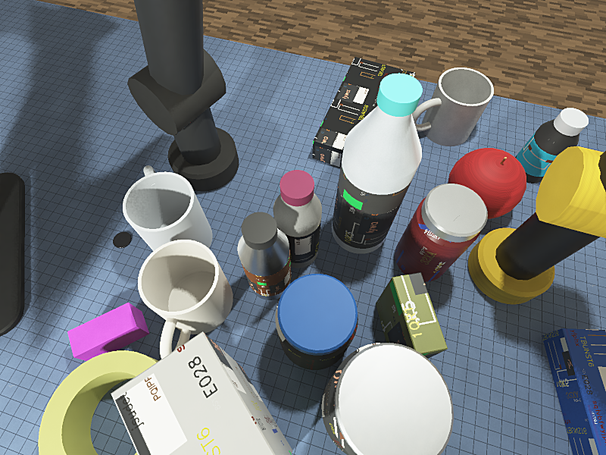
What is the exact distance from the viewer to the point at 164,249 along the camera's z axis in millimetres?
356

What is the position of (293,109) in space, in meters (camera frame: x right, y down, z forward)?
(-0.014, -0.175, 0.547)

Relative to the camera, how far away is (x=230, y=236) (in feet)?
1.475

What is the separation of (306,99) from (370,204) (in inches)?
11.08

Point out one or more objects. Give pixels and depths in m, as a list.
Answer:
- box [410, 315]: 0.319 m
- mug [451, 114]: 0.467 m
- jar [441, 230]: 0.323 m
- block [107, 332]: 0.361 m

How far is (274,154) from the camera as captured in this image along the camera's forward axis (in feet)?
1.667

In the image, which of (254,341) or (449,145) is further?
(449,145)

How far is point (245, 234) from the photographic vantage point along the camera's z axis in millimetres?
306

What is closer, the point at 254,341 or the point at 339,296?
the point at 339,296

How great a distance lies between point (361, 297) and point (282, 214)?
0.476 feet

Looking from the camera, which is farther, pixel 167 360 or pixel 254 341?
pixel 254 341

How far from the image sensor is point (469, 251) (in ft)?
1.449

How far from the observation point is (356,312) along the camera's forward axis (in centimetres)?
31.3

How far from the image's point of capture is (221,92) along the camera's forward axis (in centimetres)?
39.1

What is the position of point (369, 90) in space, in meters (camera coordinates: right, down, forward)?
(0.092, -0.190, 0.514)

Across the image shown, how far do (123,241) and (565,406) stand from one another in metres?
0.503

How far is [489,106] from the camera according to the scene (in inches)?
21.71

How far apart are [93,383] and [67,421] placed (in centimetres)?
3.3
